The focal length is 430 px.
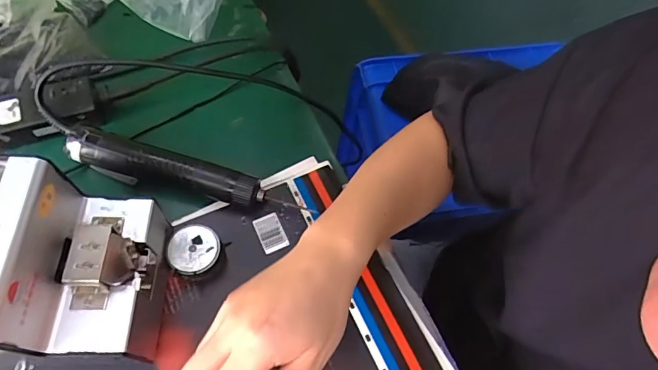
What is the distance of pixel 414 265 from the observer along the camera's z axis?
0.628 metres

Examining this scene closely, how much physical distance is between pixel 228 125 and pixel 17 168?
0.245 m

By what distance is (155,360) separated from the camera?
1.223 ft

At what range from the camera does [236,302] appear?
0.282 metres

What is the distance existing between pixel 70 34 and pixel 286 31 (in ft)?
3.466

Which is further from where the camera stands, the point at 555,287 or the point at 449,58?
the point at 449,58

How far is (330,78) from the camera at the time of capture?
1.843m

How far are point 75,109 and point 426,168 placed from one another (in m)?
0.368

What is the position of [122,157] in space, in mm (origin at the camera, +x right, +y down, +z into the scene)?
(-208, -28, 428)

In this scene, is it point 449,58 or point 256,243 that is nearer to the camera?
point 256,243

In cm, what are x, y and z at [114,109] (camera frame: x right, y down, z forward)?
(-25.3, -8.9, 50.2)

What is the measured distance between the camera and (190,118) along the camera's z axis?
1.637 feet

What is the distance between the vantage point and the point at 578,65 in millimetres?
307

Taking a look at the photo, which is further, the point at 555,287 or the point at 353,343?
the point at 353,343

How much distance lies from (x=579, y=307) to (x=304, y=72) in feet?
5.356

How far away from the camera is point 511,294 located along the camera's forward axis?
0.342 m

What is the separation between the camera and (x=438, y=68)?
25.92 inches

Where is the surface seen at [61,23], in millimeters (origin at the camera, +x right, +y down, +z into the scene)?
(-321, -193, 510)

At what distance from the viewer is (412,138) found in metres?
0.425

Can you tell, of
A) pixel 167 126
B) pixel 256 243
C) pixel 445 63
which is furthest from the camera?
pixel 445 63

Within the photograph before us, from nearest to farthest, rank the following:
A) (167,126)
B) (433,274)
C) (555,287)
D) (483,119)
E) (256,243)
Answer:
1. (555,287)
2. (483,119)
3. (256,243)
4. (167,126)
5. (433,274)

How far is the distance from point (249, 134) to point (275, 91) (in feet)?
0.212

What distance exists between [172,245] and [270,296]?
15.7 centimetres
